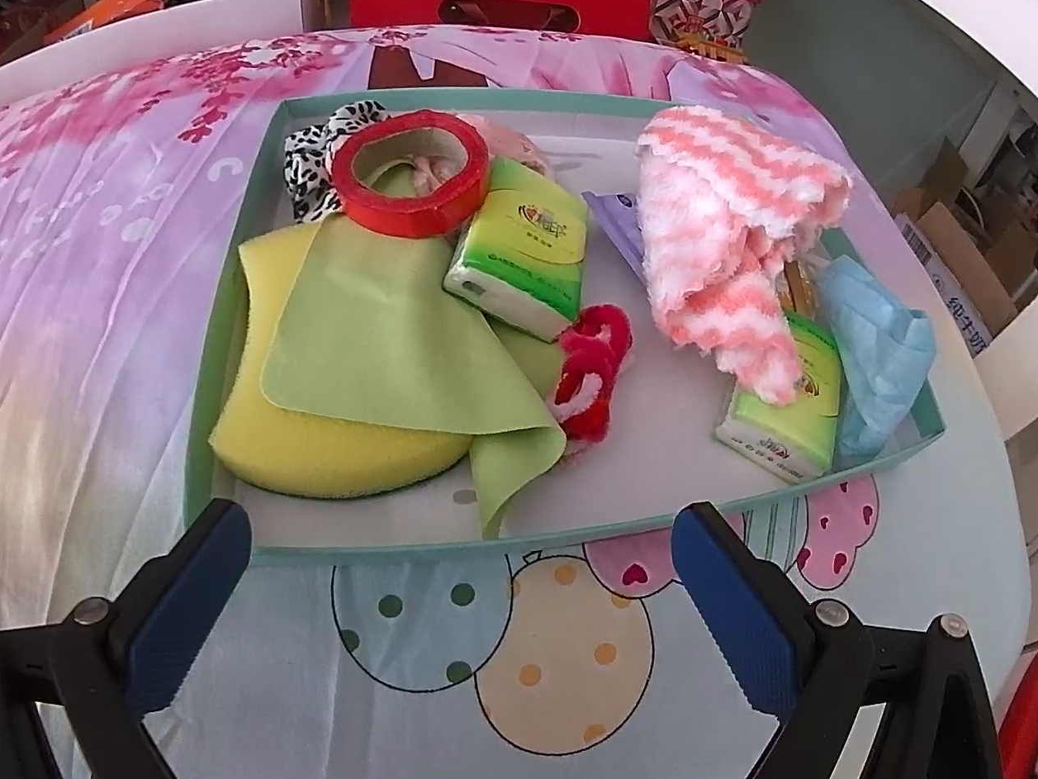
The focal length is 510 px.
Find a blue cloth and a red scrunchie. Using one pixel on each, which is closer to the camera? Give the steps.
Blue cloth: at (876, 350), depth ≈ 13.3 cm
Red scrunchie: at (592, 368), depth ≈ 16.3 cm
Comparison: 13.3 < 16.3
Closer to the camera: blue cloth
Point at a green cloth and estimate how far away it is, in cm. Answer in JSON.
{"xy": [382, 341], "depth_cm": 15.1}
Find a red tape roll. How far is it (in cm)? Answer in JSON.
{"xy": [411, 173], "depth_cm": 19.2}
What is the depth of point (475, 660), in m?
0.131
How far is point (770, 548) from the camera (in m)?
0.149
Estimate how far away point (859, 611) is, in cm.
13.4
